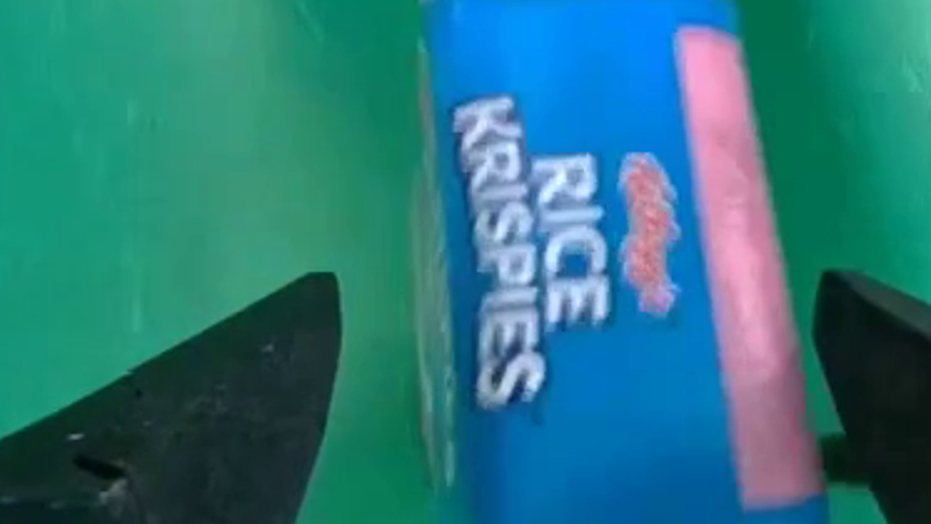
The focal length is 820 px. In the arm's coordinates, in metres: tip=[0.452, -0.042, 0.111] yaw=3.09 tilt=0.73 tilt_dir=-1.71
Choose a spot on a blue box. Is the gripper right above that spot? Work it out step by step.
Blue box: at (602, 260)
Spot straight below the gripper: (597, 320)
Gap right in the picture ≈ -0.003 m
Gap up in the picture ≈ 0.002 m
Picture right, in the arm's axes = (cos(yaw), sin(yaw)) = (cos(3.09), sin(3.09)) = (-0.999, 0.052)
Picture up, in the arm's axes = (-sin(yaw), cos(yaw)) = (-0.052, -0.999)
Move = gap right · picture right + gap up · picture up = -0.003 · (-0.999, 0.052) + 0.002 · (-0.052, -0.999) = (0.003, -0.002) m
New position = tip + move = (0.452, -0.042) + (0.003, -0.002) = (0.455, -0.044) m
Length of the move = √(0.003² + (-0.002)²) = 0.004 m
Lined up (within 0.02 m)? 0.004 < 0.02, so yes
